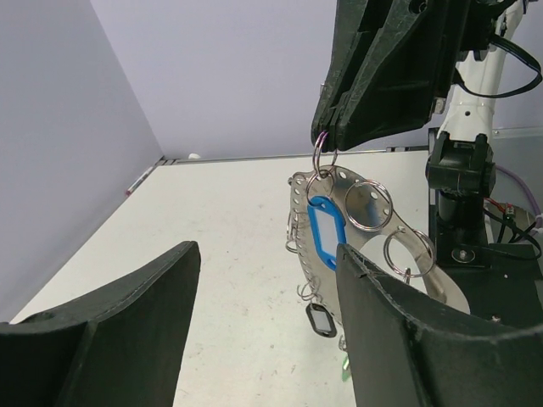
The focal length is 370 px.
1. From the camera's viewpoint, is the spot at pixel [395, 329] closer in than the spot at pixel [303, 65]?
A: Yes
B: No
A
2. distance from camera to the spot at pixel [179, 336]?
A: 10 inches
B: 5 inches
B
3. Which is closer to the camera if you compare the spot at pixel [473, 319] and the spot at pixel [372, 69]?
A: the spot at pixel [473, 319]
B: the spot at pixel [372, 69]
A
